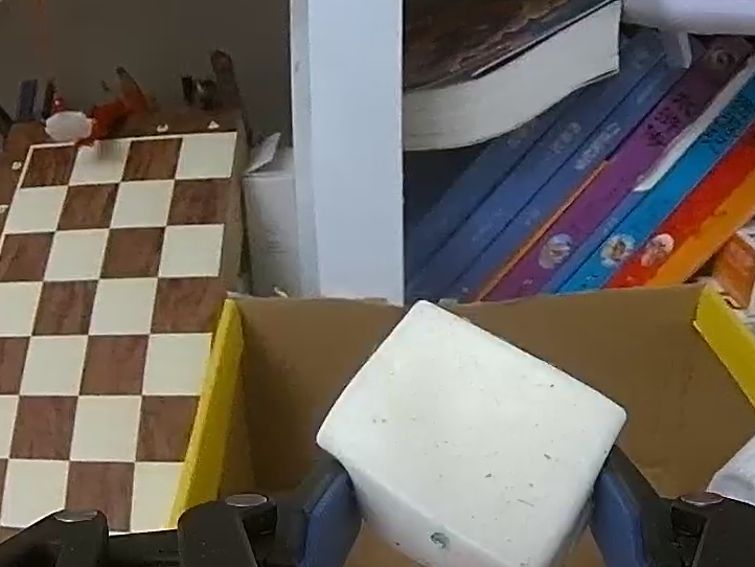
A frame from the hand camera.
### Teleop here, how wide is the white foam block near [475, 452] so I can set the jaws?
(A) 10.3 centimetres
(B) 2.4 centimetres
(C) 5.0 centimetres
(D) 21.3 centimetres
C

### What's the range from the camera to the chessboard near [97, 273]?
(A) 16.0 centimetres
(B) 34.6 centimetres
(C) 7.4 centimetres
B

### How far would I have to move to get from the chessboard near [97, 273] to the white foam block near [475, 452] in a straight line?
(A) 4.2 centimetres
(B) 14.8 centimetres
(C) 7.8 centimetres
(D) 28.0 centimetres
D

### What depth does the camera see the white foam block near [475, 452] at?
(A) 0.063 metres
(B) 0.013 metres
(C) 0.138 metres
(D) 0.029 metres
C

